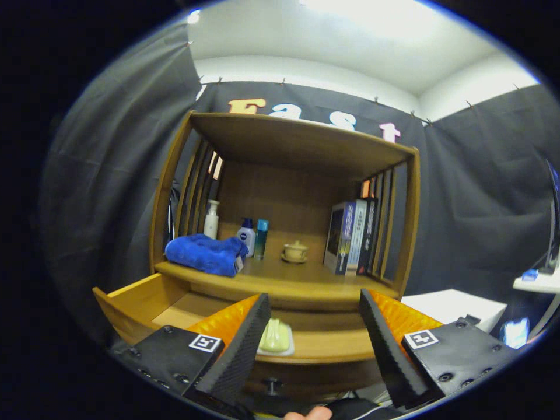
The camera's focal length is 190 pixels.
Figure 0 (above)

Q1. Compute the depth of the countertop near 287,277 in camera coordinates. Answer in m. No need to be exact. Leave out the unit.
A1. 0.45

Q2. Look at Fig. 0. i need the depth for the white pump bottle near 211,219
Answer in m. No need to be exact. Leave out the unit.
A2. 0.62

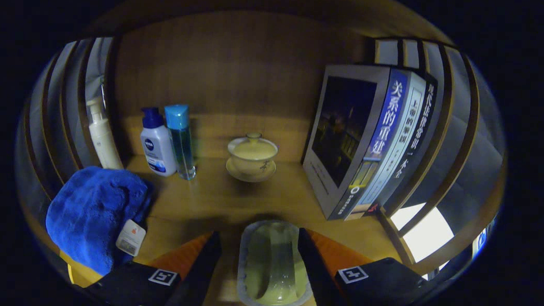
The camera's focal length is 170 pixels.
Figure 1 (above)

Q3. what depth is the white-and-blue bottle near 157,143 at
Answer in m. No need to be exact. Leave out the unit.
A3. 0.23

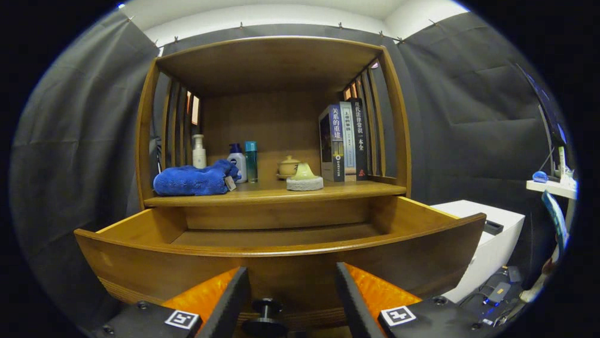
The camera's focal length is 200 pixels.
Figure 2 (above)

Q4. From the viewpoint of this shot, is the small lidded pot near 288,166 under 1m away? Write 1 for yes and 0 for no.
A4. 1

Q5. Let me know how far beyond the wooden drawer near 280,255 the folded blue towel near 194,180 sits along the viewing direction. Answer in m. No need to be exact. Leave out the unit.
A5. 0.22

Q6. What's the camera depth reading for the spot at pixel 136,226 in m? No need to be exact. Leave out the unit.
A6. 0.26

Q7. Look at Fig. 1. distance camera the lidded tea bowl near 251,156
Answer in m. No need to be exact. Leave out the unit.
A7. 0.26

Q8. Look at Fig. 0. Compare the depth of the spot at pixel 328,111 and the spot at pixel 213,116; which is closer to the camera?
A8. spot at pixel 213,116

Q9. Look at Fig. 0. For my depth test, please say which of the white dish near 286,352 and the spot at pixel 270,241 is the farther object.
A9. spot at pixel 270,241

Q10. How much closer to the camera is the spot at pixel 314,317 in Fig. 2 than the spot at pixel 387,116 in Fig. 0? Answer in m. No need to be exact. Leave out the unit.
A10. 1.09

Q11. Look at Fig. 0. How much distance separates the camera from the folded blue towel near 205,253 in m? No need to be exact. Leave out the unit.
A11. 0.39

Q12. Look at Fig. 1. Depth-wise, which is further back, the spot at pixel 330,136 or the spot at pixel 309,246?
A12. spot at pixel 330,136

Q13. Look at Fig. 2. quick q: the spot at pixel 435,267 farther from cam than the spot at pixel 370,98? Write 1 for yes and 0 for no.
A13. 0

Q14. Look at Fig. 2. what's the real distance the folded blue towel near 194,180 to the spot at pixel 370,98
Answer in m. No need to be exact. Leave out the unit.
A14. 0.52

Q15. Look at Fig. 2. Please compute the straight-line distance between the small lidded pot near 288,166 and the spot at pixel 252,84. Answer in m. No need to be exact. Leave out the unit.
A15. 0.36

